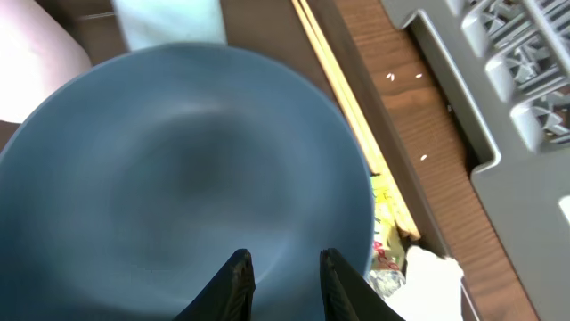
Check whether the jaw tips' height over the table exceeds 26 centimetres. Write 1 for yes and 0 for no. 0
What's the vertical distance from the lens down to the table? 21.0 centimetres
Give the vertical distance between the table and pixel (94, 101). 3.1 centimetres
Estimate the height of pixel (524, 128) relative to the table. 6.0 centimetres
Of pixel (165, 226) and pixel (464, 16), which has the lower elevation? pixel (165, 226)
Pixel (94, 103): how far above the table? 3.1 centimetres
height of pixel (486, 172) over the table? 1.9 centimetres
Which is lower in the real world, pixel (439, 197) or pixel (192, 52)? pixel (439, 197)
